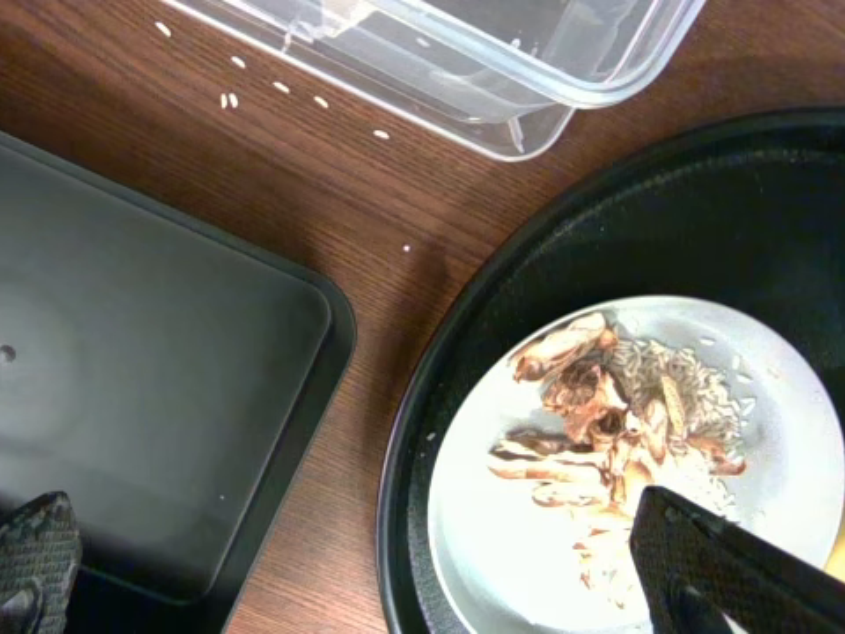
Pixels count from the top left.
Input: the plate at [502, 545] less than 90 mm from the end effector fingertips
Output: No.
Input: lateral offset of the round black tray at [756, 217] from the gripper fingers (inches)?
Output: Maybe 6.9 in to the right.
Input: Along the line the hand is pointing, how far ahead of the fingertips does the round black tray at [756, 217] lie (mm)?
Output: It's 174 mm.
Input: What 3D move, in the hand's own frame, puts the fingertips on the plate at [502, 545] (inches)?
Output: Shift 2.6 in to the right, 5.5 in down and 4.8 in forward.
